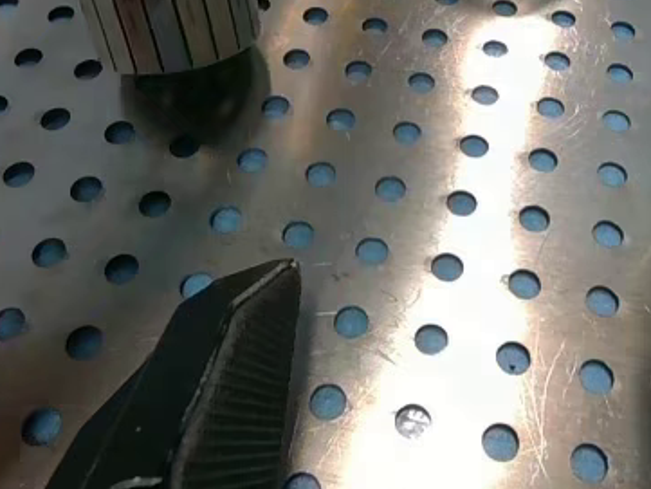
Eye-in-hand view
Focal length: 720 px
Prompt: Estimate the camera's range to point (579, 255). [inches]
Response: Somewhere near 5.3 inches.

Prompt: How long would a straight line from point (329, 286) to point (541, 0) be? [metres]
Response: I get 0.099 metres.

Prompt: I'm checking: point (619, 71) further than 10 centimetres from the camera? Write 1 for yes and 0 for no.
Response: 1

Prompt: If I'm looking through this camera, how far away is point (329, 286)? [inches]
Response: About 5.3 inches from the camera.

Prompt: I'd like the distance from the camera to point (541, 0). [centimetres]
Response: That's 17.6 centimetres.

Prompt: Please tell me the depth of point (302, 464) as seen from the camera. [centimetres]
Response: Its depth is about 11.7 centimetres.

